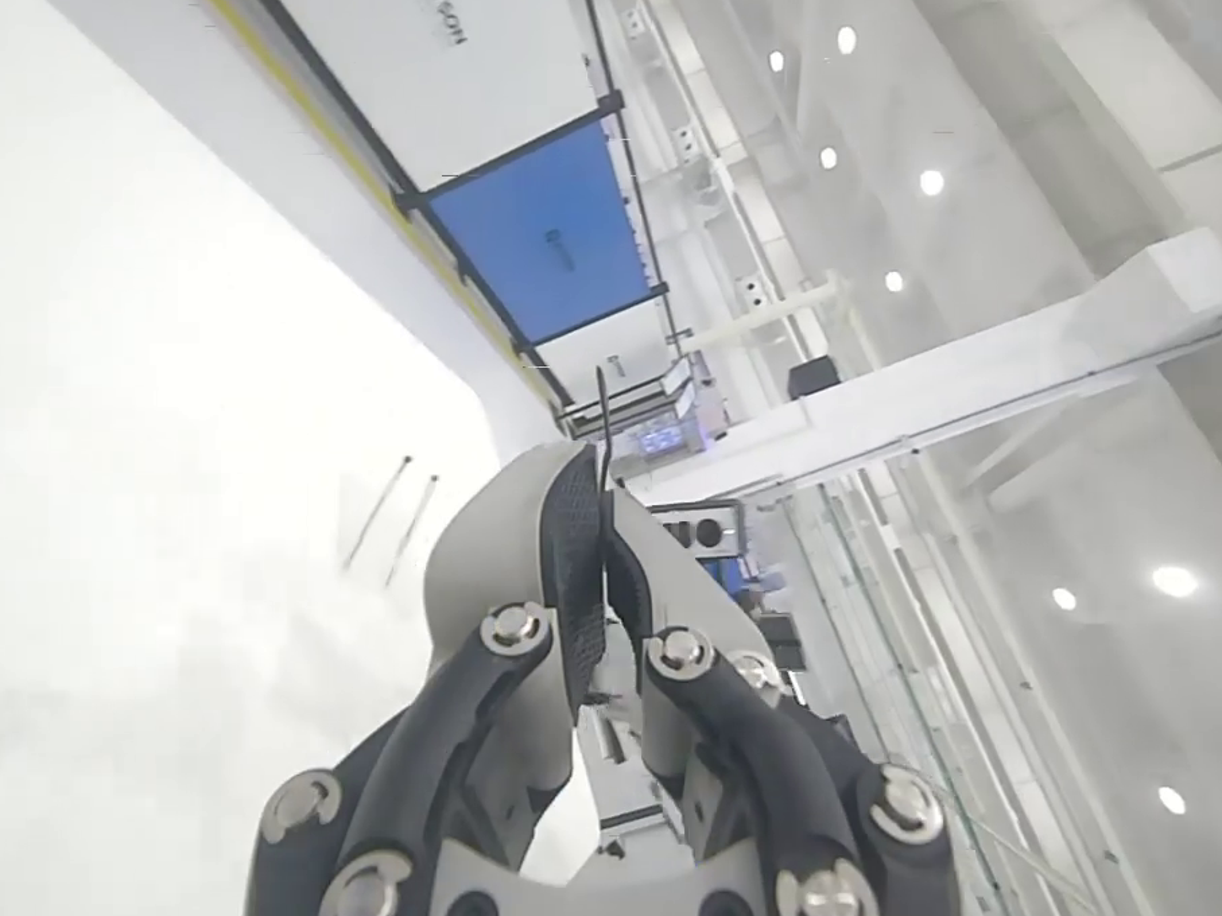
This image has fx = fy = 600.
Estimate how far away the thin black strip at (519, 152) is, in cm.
228.4
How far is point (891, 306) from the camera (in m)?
5.026
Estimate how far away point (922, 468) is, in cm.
481.3
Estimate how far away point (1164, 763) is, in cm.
415.6
